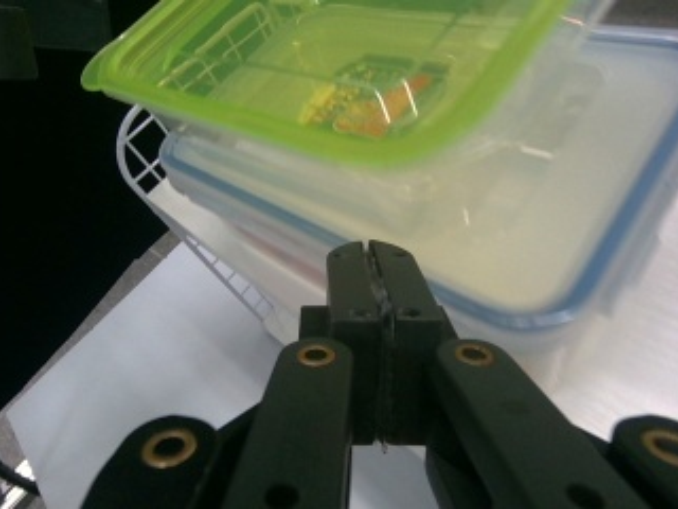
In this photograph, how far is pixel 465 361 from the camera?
70 mm

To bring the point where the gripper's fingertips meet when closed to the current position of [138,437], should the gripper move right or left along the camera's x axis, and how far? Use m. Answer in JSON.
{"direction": "left", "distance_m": 0.031}

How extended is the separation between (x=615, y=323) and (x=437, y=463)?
13.2cm

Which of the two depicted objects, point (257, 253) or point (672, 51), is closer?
point (672, 51)

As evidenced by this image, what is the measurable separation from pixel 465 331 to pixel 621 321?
84 mm

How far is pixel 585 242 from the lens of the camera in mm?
127

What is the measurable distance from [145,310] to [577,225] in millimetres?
509

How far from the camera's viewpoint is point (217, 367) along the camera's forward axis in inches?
18.19

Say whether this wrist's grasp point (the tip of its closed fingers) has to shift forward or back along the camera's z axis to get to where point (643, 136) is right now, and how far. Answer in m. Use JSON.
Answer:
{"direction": "forward", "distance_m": 0.025}

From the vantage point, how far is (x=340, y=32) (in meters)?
0.216

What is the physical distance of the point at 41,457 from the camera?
466 mm

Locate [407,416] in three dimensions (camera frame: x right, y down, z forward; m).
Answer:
(0.012, 0.028, 0.080)

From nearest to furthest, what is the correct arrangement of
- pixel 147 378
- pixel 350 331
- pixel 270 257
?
pixel 350 331 → pixel 270 257 → pixel 147 378

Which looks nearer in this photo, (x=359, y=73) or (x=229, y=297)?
(x=359, y=73)

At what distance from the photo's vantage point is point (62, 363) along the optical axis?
0.531 meters

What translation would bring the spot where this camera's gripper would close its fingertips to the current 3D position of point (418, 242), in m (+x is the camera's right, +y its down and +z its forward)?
(0.018, -0.010, 0.029)

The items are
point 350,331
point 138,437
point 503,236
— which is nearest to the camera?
point 138,437

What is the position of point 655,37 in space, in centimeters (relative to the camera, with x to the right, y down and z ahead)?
(10.5, -7.2, 15.5)

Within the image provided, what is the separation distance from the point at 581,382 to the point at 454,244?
0.078 meters

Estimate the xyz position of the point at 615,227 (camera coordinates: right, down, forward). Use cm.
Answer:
(7.5, -0.7, 12.7)

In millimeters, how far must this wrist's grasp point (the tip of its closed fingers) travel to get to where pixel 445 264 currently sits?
33

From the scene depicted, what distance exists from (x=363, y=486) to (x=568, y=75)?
0.319m

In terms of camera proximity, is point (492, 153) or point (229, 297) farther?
point (229, 297)

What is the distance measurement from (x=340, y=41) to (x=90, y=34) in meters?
0.122

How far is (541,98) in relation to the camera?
6.21 inches

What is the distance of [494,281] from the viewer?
127 millimetres

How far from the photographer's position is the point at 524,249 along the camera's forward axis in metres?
0.130
